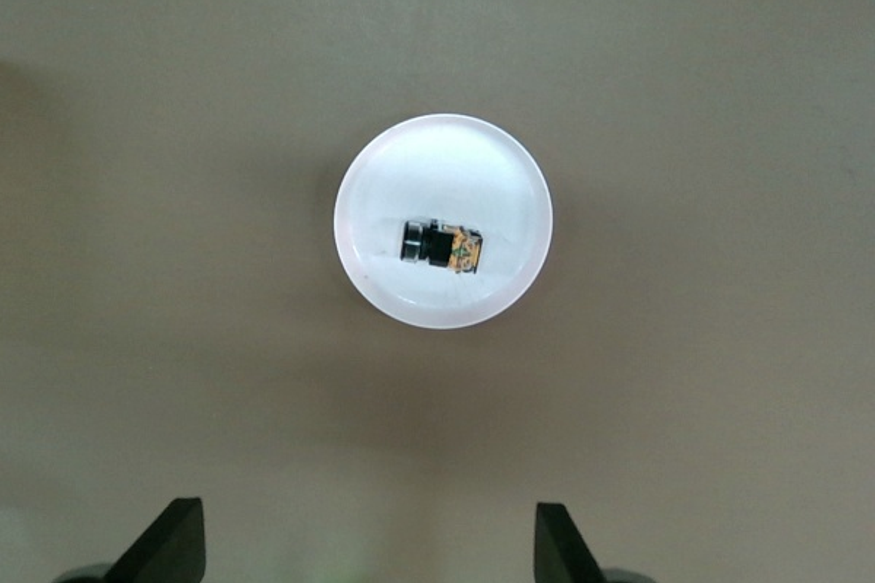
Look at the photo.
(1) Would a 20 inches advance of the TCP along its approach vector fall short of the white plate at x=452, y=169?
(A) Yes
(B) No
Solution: (B)
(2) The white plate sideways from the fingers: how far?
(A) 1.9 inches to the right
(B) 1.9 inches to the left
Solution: (A)
